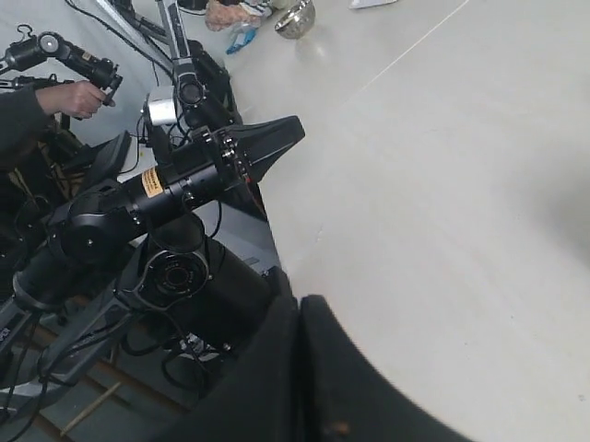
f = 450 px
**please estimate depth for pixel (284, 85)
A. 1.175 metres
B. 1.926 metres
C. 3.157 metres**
A.

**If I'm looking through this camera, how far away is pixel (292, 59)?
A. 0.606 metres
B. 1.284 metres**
B.

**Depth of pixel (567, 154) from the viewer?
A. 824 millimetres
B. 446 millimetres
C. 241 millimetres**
B.

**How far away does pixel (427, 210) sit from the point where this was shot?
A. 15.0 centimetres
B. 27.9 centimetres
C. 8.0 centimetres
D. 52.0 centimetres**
D.

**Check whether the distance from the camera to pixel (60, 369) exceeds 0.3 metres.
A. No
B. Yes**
B.

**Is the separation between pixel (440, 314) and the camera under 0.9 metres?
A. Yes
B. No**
A.

